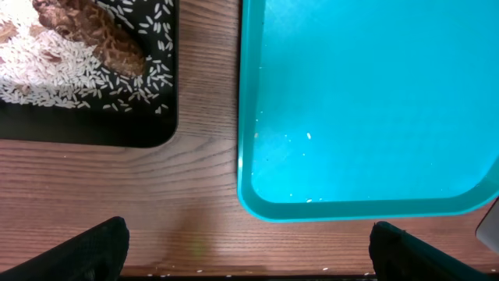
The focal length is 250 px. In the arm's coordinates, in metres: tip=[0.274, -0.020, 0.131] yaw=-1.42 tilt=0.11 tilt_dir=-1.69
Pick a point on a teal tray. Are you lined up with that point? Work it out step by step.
Teal tray: pixel (369, 85)
Where the gripper would land: (233, 104)
Offset right in the picture ≈ 0.119 m
Offset up in the picture ≈ 0.015 m
Picture right, in the arm's axes = (cos(yaw), sin(yaw)) = (cos(-1.42), sin(-1.42)) = (0.150, -0.989)
Picture up, in the arm's axes = (-sin(yaw), cos(yaw)) = (0.989, 0.150)
Move = offset right · picture right + offset up · picture up = 0.119 · (0.150, -0.989) + 0.015 · (0.989, 0.150) = (0.033, -0.115) m
New position = tip + move = (0.274, -0.020) + (0.033, -0.115) = (0.307, -0.135) m
Length of the move = √(0.033² + (-0.115)²) = 0.120 m
Lined up (within 0.02 m)? 0.120 ≥ 0.02, so no
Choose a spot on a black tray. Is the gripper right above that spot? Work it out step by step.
Black tray: pixel (94, 126)
Where the gripper would land: (233, 104)
Offset right in the picture ≈ -0.111 m
Offset up in the picture ≈ -0.009 m
Picture right, in the arm's axes = (cos(yaw), sin(yaw)) = (cos(-1.42), sin(-1.42)) = (0.150, -0.989)
Picture up, in the arm's axes = (-sin(yaw), cos(yaw)) = (0.989, 0.150)
Move = offset right · picture right + offset up · picture up = -0.111 · (0.150, -0.989) + (-0.009) · (0.989, 0.150) = (-0.026, 0.108) m
New position = tip + move = (0.274, -0.020) + (-0.026, 0.108) = (0.248, 0.088) m
Length of the move = √((-0.026)² + 0.108²) = 0.111 m
Lined up (within 0.02 m)? 0.111 ≥ 0.02, so no
